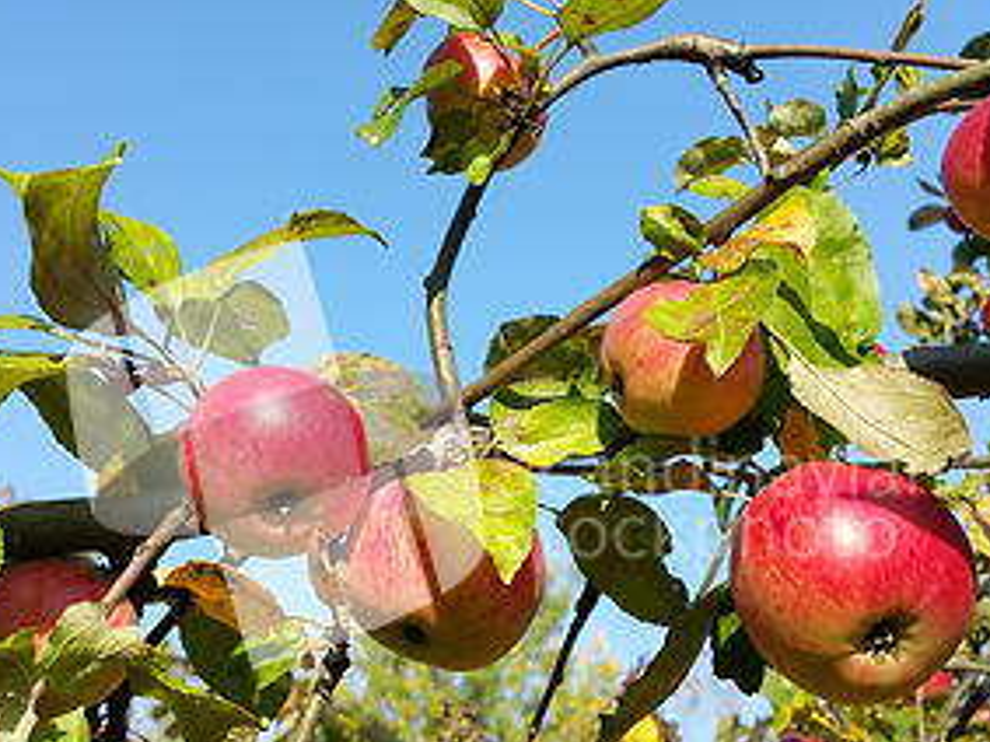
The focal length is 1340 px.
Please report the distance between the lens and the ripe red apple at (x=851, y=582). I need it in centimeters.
about 39.8 centimeters
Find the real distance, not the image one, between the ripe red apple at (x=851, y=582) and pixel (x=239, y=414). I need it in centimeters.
about 18.9 centimeters
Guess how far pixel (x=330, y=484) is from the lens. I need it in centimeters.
about 41.1 centimeters
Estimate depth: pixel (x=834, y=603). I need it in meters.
about 0.402 meters
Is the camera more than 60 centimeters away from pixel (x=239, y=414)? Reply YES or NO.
NO
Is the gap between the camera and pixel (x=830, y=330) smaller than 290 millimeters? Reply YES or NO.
NO
